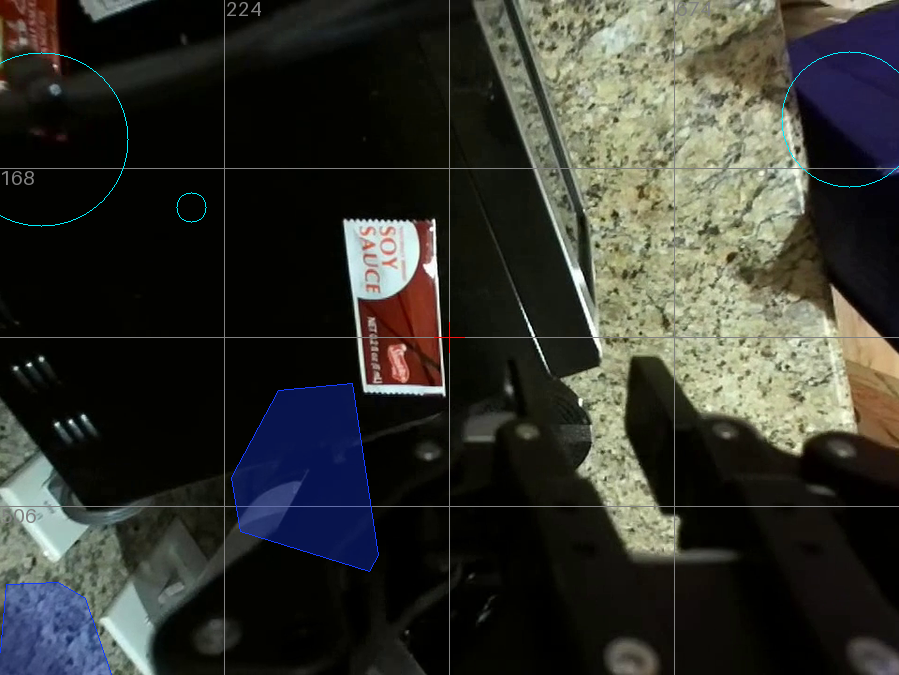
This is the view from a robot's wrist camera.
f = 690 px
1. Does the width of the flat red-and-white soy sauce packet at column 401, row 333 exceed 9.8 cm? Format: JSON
{"answer": false}
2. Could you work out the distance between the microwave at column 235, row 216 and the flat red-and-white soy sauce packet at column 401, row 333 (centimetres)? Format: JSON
{"answer_cm": 9.8}
